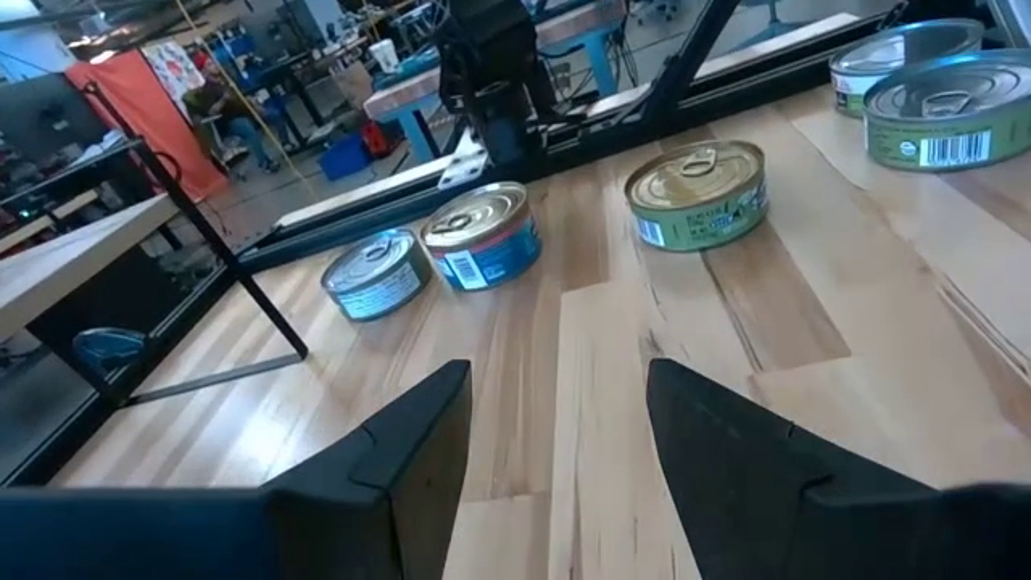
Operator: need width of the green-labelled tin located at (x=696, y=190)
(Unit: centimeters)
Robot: 7.7 cm
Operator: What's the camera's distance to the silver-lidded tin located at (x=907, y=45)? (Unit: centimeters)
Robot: 37.5 cm
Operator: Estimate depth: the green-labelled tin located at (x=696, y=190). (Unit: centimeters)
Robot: 31.0 cm
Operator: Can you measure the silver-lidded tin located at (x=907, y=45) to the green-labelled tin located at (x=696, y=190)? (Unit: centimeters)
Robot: 22.3 cm
